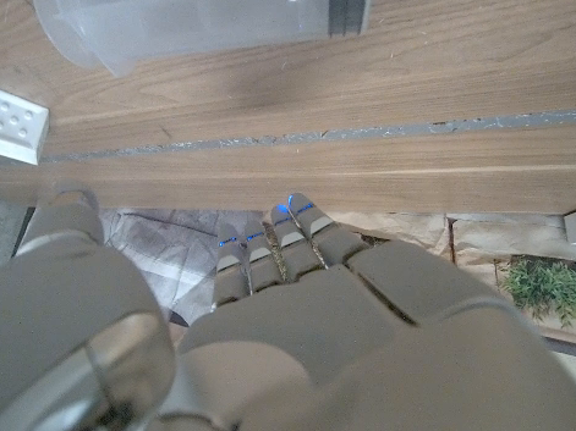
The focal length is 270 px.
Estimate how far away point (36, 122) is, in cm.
32.1
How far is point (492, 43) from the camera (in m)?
0.187
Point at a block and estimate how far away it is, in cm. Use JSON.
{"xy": [10, 121], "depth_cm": 30.8}
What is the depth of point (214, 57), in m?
0.228
